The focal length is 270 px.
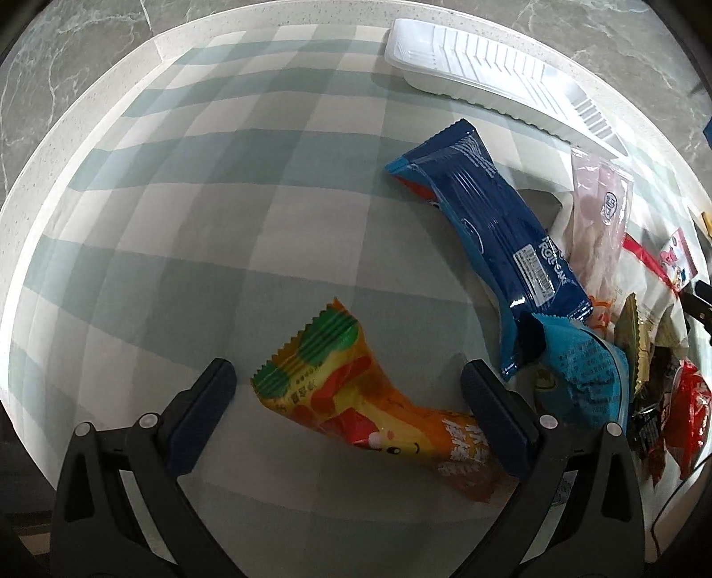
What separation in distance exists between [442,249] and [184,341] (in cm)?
14.8

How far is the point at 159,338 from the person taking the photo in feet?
0.411

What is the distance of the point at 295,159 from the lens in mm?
168

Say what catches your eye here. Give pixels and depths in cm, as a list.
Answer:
- white plastic tray (489,75): 24.3 cm
- dark blue roll-cake packet (494,240): 12.4 cm

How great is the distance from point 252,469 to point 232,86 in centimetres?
33.4

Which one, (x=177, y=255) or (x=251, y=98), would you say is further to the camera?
(x=251, y=98)

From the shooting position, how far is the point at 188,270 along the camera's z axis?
140 mm

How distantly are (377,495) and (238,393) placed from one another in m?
0.081

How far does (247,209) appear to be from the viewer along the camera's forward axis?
15.4 centimetres

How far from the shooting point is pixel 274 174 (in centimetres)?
16.4

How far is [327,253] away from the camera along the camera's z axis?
14.2 centimetres

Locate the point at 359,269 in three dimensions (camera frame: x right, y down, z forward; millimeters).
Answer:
(6, -9, 139)

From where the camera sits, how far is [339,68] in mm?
223

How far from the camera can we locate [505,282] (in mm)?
121

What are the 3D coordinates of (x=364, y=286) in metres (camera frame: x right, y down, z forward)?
(0.008, -0.001, 0.135)

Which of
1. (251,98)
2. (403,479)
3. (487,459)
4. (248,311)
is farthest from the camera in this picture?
(251,98)

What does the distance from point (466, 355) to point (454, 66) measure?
13.67 inches

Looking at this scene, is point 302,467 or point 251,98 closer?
point 302,467
